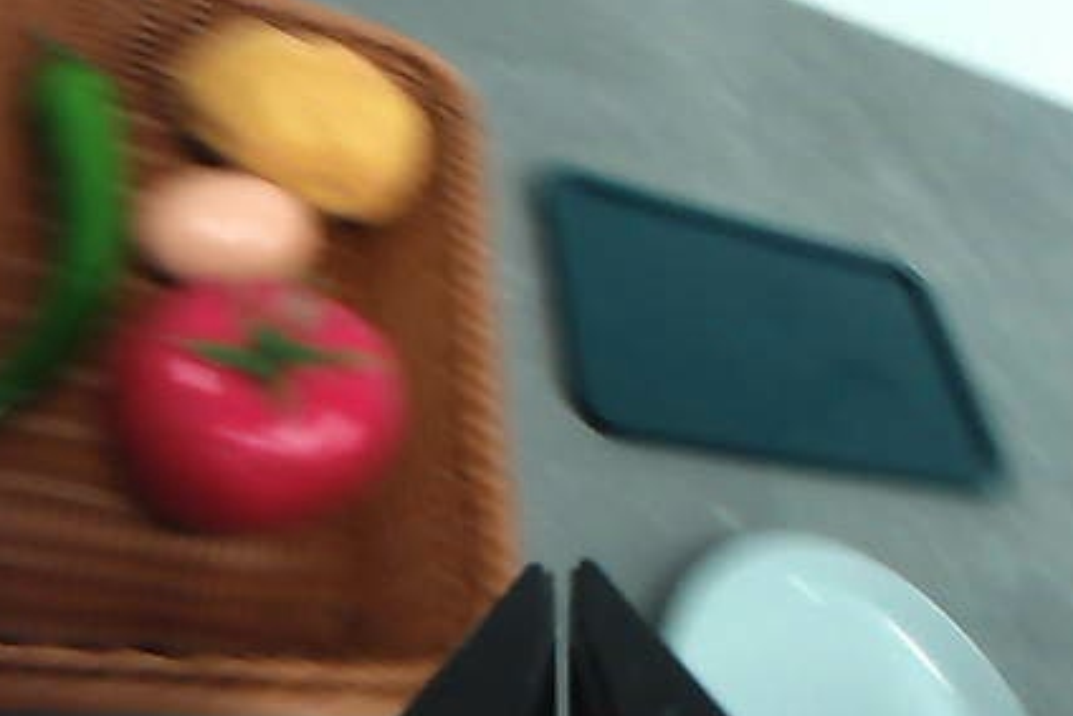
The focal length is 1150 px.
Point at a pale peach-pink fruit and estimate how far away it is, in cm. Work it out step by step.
Position in the image: (226, 223)
Opposite edges: (137, 223), (317, 223)
Apparent size = 317 − 137 = 180 px
Physical size ≈ 6.2 cm
Distance from the camera = focal length × physical size ÷ apparent size = 1150 × 6.2 ÷ 180 = 39.6 cm
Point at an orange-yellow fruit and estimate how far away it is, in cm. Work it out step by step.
Position in the image: (304, 120)
Opposite edges: (269, 180), (341, 43)
Apparent size = √((341 − 269)² + (180 − 43)²) = 155 px
Physical size ≈ 6.0 cm
Distance from the camera = focal length × physical size ÷ apparent size = 1150 × 6.0 ÷ 155 = 44.5 cm
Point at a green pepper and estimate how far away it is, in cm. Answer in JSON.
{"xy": [64, 254], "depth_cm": 37.7}
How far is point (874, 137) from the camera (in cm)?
80.4
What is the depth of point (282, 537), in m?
0.383
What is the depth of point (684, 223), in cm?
61.6
